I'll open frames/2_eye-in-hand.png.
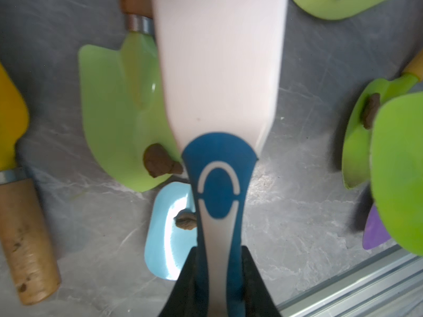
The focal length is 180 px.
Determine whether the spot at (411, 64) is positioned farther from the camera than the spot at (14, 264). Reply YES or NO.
YES
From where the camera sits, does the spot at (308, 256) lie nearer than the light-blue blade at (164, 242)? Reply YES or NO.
NO
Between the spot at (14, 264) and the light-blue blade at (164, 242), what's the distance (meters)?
about 0.095 meters
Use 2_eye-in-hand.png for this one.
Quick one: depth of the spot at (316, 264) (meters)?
about 0.206 meters
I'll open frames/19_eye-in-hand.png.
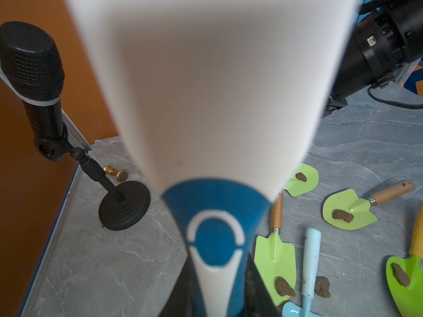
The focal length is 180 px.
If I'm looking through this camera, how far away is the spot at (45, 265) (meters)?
about 0.379 meters
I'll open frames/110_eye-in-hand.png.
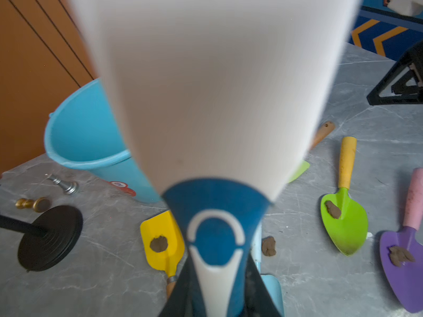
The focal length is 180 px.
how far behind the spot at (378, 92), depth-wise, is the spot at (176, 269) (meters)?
about 0.062 meters
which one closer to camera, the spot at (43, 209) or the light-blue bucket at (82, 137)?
the light-blue bucket at (82, 137)
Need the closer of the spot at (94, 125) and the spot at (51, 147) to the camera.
the spot at (51, 147)
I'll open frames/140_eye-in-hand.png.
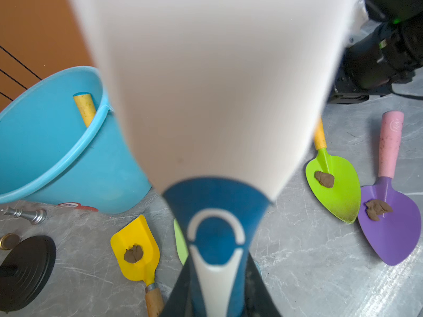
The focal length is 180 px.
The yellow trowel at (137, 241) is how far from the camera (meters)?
about 0.315 meters
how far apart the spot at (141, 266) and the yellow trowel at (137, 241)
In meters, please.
about 0.038 meters
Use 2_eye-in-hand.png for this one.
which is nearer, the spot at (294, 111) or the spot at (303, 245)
the spot at (294, 111)
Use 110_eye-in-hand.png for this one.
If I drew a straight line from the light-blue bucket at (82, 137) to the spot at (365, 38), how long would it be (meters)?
about 0.878 meters
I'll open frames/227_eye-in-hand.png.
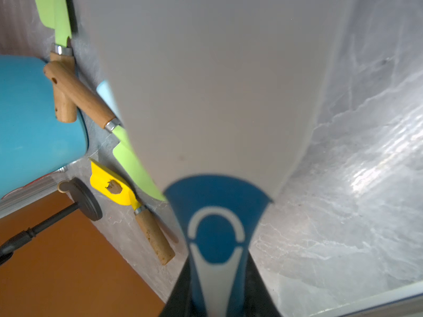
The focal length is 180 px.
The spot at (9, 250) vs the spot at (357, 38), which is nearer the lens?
the spot at (357, 38)
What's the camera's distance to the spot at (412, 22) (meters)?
about 0.069 meters
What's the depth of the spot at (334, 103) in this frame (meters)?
about 0.095 meters
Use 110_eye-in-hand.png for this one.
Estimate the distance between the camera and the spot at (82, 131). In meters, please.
about 0.324 meters
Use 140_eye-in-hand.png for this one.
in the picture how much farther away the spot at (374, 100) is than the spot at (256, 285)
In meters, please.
about 0.249 meters
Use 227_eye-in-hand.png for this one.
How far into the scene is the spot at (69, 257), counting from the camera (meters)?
about 0.545 meters
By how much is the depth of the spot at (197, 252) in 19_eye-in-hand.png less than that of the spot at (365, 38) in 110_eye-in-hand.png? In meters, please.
0.525 meters
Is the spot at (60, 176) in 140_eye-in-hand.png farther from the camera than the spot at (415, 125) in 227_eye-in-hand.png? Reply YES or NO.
YES
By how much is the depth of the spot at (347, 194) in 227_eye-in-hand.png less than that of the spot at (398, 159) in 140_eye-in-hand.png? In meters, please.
0.156 meters
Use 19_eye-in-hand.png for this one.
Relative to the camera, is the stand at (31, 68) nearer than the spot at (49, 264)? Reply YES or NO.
YES
